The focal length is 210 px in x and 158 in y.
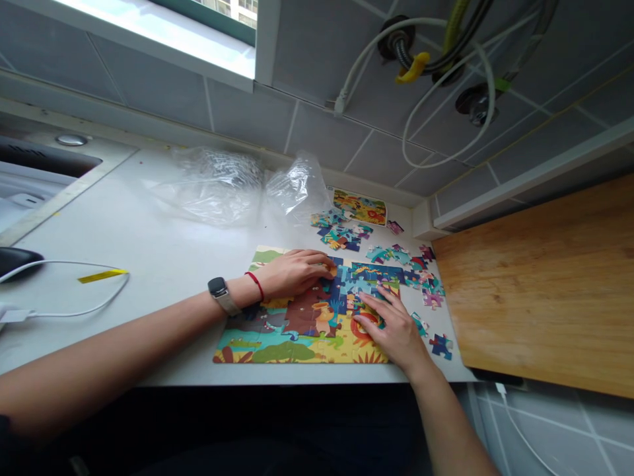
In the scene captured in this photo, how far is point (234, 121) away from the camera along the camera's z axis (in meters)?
0.412

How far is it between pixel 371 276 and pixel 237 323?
263 mm

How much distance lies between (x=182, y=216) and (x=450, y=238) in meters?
0.596

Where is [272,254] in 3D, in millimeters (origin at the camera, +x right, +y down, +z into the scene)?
(-82, 40, 405)

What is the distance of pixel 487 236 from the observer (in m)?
0.409

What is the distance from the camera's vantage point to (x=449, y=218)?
0.454m

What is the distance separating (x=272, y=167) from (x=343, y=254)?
1.003 feet

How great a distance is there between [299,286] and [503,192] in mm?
440

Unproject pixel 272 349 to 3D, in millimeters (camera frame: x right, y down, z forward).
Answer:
(-65, 221, 329)

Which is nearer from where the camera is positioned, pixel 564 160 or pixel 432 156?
pixel 564 160

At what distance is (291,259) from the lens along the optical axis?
353 millimetres

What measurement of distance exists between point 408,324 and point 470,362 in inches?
8.47

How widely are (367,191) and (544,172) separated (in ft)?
1.175

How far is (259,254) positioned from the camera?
399mm

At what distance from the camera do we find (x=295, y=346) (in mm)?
336

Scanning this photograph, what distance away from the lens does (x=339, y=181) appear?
547 millimetres

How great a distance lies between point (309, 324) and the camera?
0.355 meters

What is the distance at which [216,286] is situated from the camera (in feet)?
0.983

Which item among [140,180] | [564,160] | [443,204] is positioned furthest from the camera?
[443,204]

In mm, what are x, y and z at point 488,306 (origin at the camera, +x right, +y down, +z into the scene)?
(332, 174, 366)

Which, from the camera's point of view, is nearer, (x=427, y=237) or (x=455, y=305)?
(x=455, y=305)

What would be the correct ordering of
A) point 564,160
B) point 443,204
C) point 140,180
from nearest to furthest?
1. point 564,160
2. point 140,180
3. point 443,204

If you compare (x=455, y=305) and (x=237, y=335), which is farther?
(x=455, y=305)
